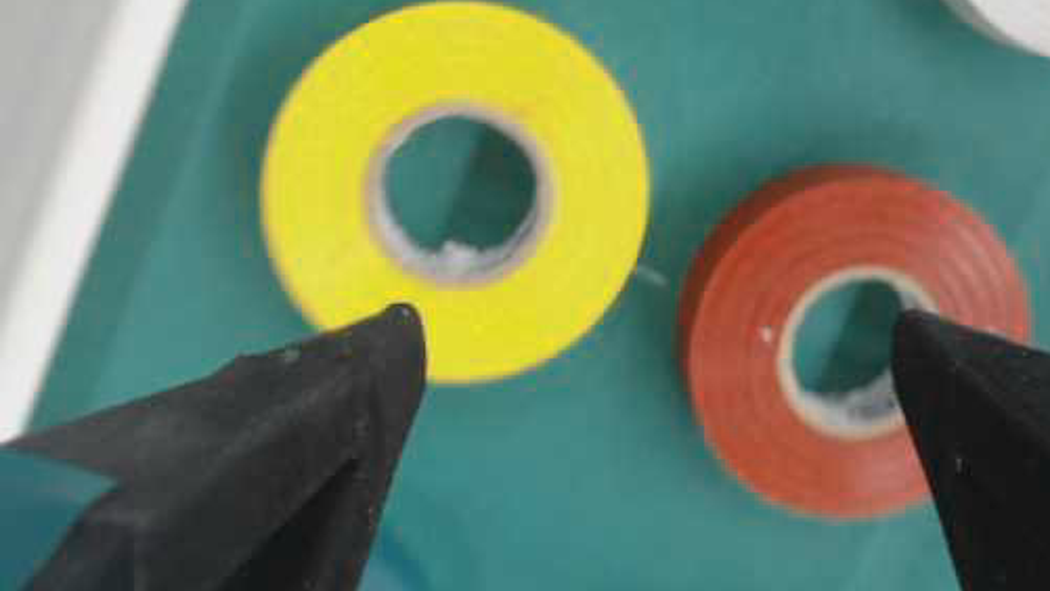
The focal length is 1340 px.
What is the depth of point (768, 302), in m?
0.278
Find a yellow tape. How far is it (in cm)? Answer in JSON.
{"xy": [499, 311], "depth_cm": 26.9}
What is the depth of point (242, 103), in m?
0.272
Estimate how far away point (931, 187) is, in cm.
27.8
